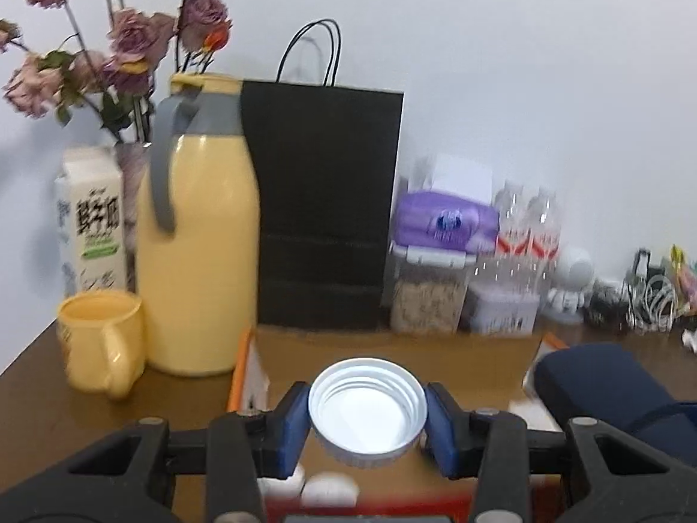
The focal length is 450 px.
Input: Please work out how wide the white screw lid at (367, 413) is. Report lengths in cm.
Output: 4 cm
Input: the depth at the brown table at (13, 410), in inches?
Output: 13 in
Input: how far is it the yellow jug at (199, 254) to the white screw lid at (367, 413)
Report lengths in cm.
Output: 33 cm
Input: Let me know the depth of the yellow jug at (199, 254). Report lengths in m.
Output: 0.42 m
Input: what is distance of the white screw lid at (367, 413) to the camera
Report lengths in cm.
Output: 13 cm
